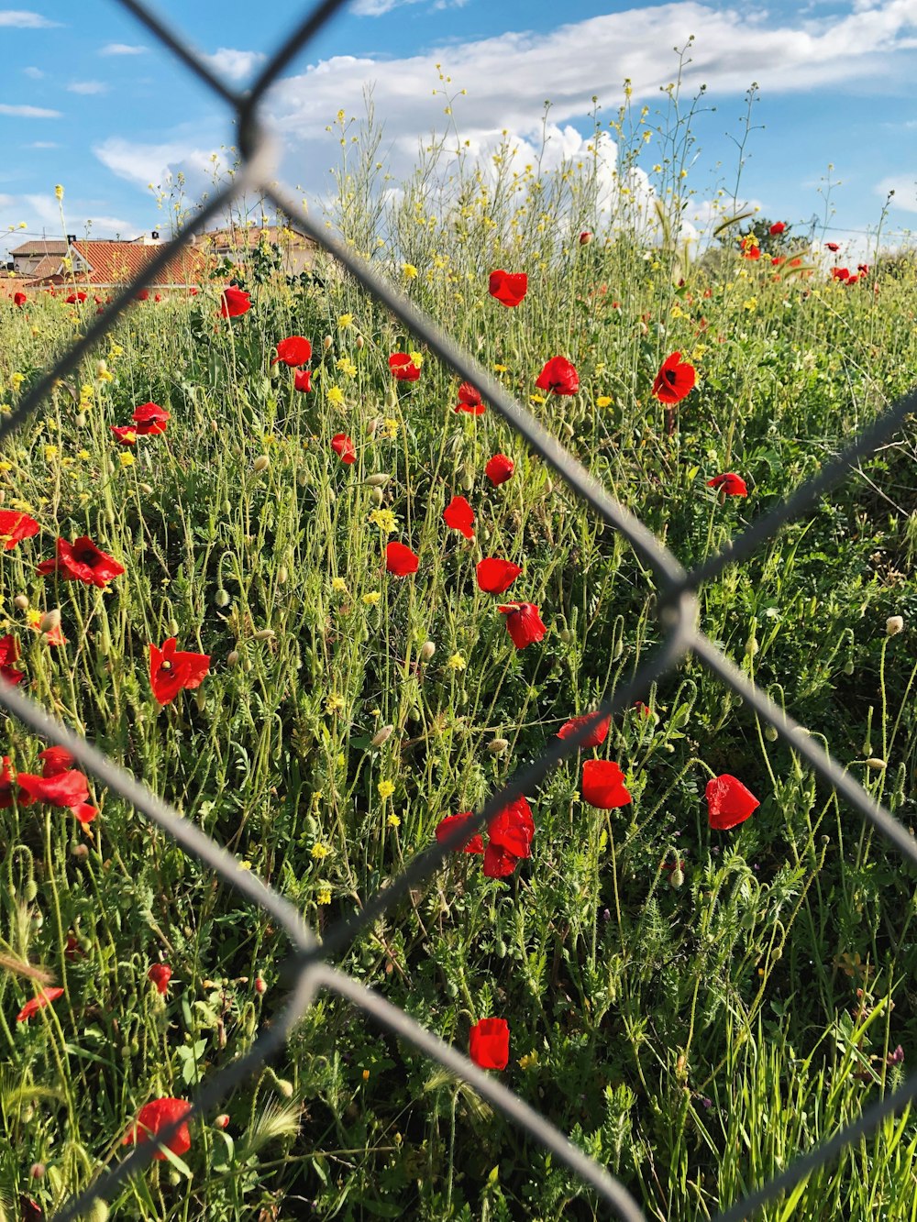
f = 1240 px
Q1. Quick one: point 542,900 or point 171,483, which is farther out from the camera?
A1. point 171,483

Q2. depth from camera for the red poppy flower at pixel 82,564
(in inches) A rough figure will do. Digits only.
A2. 42

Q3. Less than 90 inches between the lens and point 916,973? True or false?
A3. True.

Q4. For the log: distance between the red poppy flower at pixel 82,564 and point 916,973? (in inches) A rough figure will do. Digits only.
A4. 33

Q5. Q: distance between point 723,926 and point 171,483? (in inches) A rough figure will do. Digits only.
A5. 32

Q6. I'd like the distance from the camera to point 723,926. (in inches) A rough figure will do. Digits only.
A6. 41

